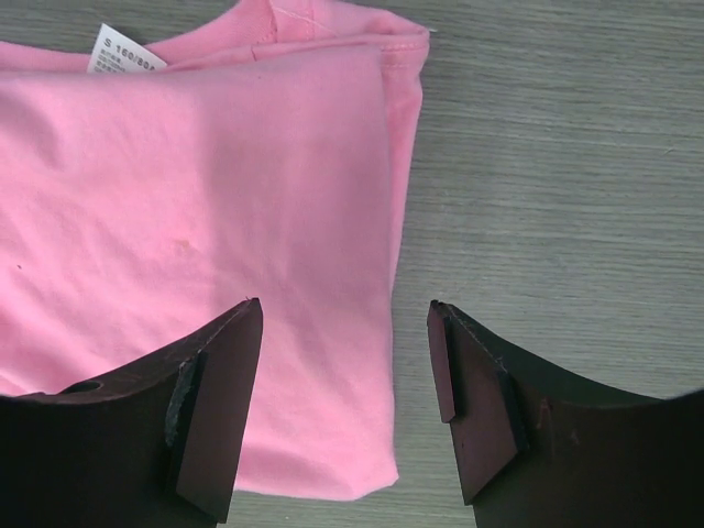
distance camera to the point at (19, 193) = 163 mm
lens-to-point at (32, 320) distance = 175 mm
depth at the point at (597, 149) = 200 mm
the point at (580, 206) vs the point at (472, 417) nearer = The point at (472, 417)
